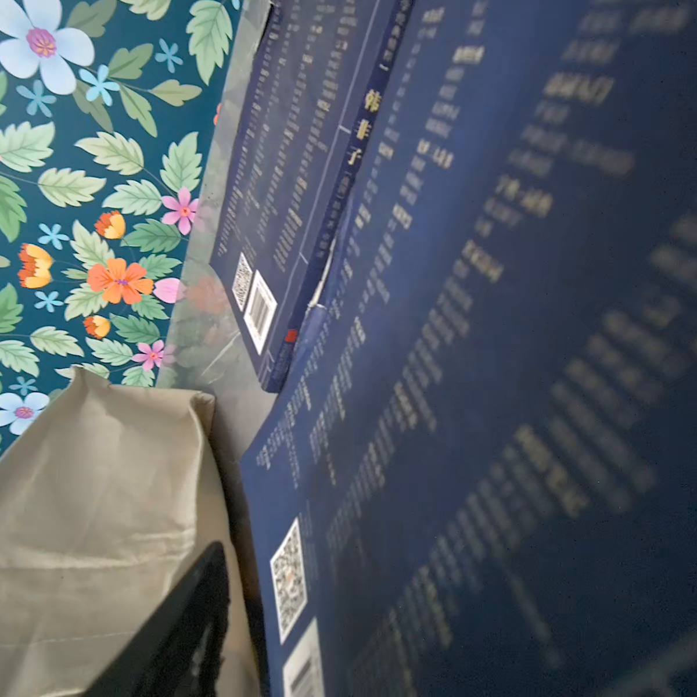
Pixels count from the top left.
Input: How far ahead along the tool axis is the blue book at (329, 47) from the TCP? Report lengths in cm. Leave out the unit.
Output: 11.6
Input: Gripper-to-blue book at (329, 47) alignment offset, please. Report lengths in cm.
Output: 0.3 to the left / 11.5 up
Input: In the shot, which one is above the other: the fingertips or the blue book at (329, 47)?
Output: the blue book at (329, 47)
